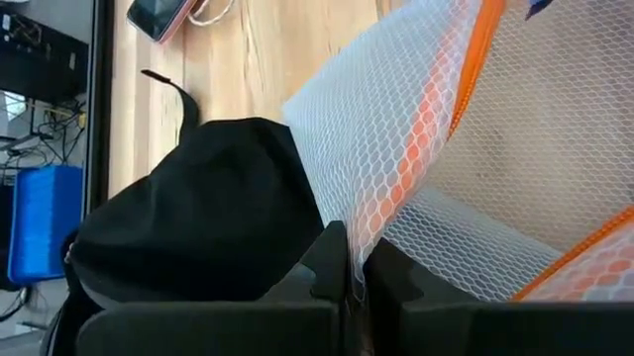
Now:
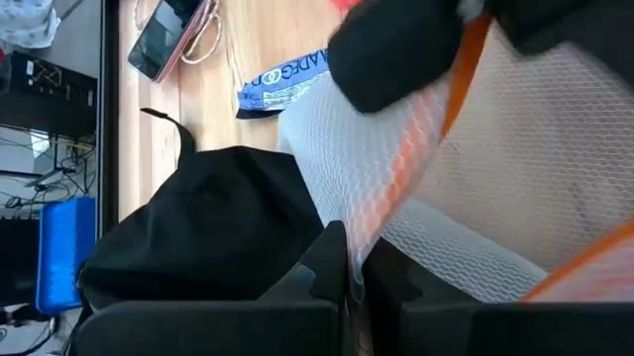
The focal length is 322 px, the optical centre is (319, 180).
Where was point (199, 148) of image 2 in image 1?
[204, 118]
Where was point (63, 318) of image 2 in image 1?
[36, 290]
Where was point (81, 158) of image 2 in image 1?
[60, 124]
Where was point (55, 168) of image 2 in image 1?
[32, 133]
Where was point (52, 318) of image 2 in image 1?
[23, 289]
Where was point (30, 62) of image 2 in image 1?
[6, 16]
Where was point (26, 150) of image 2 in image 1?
[1, 112]
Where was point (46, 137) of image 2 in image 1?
[22, 99]
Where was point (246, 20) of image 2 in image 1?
out of view
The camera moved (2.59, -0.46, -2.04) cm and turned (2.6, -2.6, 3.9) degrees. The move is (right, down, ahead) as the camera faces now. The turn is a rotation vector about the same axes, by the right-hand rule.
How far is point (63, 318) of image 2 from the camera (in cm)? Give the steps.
Same point in image 1: (36, 290)
Lens distortion: small
Without the rotation = (36, 290) rotated by (-2.6, 2.6, -3.9) degrees = (65, 320)
Disparity in x = 65 − 63 = 2 px, too small to triangulate
Estimated depth ≈ 234.8 cm
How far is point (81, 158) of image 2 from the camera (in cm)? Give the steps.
Same point in image 1: (60, 124)
Lens distortion: small
Without the rotation = (60, 124) rotated by (-2.6, 2.6, -3.9) degrees = (82, 157)
Disparity in x = 82 − 81 = 1 px, too small to triangulate
Estimated depth ≈ 242.9 cm
